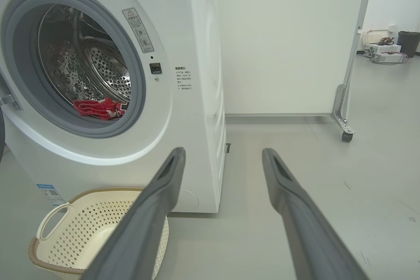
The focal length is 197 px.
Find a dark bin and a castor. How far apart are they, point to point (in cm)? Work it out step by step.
Dark bin: pixel (409, 44), depth ≈ 200.8 cm
Castor: pixel (345, 136), depth ≈ 88.5 cm
Difference in the image plane ≈ 184.7 cm
Depth difference = 200.8 - 88.5 = 112.3 cm
Total distance = √(difference in the image plane² + depth difference²) = √(184.7² + 112.3²) = 216.2 cm
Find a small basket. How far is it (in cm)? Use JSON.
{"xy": [375, 37], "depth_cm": 225.2}
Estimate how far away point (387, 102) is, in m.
1.241
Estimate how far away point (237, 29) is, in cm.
83.0
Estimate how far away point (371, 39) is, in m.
2.272
